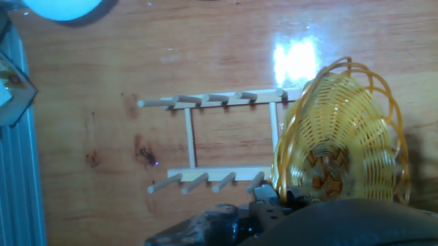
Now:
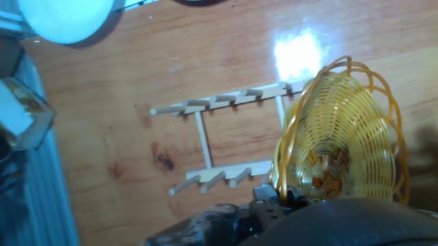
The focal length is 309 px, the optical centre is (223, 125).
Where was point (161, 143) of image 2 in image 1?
[145, 136]
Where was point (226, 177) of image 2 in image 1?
[209, 179]
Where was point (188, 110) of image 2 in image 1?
[178, 105]
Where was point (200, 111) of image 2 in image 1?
[190, 108]
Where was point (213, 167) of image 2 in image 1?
[196, 167]
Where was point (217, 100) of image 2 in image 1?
[209, 99]
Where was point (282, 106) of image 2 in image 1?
[275, 113]
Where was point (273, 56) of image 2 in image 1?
[272, 60]
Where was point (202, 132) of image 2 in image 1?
[189, 129]
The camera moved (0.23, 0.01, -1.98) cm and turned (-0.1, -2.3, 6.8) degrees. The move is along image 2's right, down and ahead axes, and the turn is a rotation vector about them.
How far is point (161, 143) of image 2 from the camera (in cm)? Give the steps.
Match in image 1: (145, 136)
Lens distortion: small
With the camera's turn undone = (145, 136) rotated by (0.1, 2.3, -6.8) degrees = (160, 144)
Parallax in x = 160 - 161 = -1 px, too small to triangulate
Depth by eye ≈ 52.8 cm
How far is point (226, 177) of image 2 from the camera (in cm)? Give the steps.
Match in image 1: (209, 179)
Lens distortion: small
With the camera's turn undone = (209, 179) rotated by (0.1, 2.3, -6.8) degrees = (228, 179)
Parallax in x = 228 - 226 = 2 px, too small to triangulate
Depth by eye ≈ 48.0 cm
